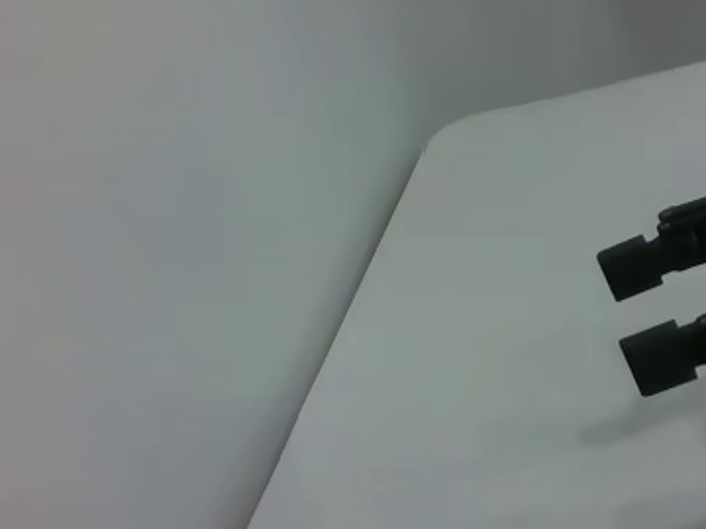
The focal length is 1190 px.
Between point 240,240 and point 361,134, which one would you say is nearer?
point 240,240

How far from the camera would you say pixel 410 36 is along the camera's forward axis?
746 millimetres

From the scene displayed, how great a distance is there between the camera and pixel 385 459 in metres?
0.533

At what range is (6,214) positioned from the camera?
438mm

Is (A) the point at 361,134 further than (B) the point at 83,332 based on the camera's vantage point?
Yes

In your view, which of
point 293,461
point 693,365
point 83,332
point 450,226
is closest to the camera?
point 693,365

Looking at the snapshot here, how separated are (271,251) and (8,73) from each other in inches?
6.98

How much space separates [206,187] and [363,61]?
0.589 ft

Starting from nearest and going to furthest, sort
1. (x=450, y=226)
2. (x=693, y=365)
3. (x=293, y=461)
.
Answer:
(x=693, y=365) < (x=293, y=461) < (x=450, y=226)

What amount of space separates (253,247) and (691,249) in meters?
0.225

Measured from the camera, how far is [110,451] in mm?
473

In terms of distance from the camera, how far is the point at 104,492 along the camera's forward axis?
0.468 m

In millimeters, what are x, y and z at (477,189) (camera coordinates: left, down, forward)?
(-73, -45, 703)

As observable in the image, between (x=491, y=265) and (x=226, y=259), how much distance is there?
0.152m

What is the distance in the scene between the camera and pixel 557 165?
689mm

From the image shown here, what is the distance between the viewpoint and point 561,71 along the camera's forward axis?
38.59 inches

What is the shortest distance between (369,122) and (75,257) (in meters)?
0.265

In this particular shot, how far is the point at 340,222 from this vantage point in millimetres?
650

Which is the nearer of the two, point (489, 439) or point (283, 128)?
point (489, 439)

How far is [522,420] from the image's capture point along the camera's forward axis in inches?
20.45

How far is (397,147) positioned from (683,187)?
17.8 centimetres

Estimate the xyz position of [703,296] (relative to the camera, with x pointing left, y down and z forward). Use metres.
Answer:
(-0.160, 0.015, 0.540)

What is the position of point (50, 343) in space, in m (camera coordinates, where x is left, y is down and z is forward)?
(0.112, 0.030, 0.451)
